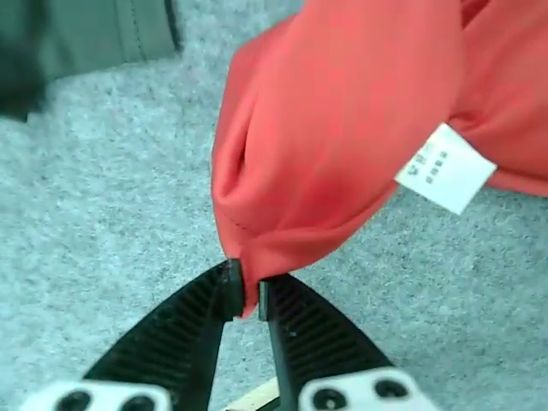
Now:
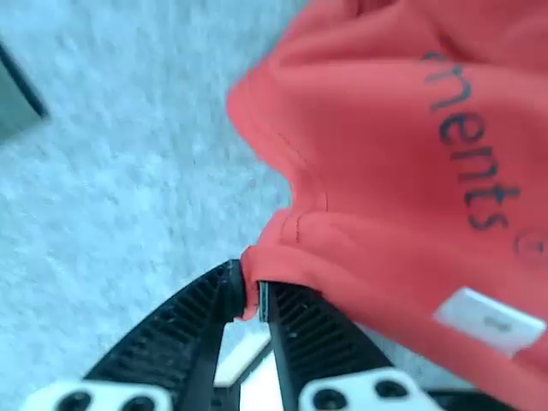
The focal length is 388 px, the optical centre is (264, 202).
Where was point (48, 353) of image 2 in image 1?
[44, 342]
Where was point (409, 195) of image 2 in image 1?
out of view
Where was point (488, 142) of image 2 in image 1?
out of view
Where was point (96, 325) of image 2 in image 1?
[121, 322]
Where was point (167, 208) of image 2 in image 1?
hidden
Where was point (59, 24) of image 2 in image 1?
out of view
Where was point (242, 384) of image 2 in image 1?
out of view
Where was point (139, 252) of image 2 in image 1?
[213, 246]
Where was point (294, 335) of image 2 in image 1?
on the gripper
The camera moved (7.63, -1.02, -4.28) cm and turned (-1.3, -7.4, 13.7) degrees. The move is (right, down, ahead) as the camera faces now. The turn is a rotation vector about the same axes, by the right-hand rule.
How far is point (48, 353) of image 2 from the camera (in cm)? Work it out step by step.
Same point in image 1: (44, 342)
Lens distortion: small
Without the rotation = (44, 342) rotated by (1.3, 7.4, -13.7) degrees = (142, 364)
Disparity in x = 142 − 48 = 94 px
Pixels from centre = 142 − 264 = -122 px
Depth = (focal length × move right − pixels from centre × move ahead) ÷ disparity = (388 × 7.63 − (-122) × (-4.28)) ÷ 94 = (2960.44 − 522.16) ÷ 94 = 2438.28 ÷ 94 = 25.9 cm
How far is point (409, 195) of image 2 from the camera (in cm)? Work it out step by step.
Same point in image 1: out of view, so can't triangulate
Depth by eye ≈ 13.8 cm
